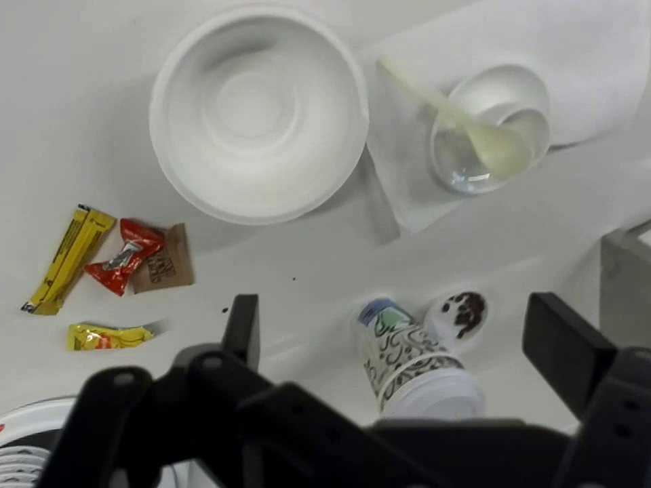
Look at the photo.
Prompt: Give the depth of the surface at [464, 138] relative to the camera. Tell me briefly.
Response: Roughly 466 millimetres from the viewpoint.

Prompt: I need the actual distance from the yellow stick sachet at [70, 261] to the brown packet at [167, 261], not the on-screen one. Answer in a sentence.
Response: They're about 76 millimetres apart.

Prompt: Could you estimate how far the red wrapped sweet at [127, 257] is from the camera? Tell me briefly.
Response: 407 millimetres, roughly.

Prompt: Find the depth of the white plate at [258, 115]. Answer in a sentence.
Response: The depth is 394 millimetres.

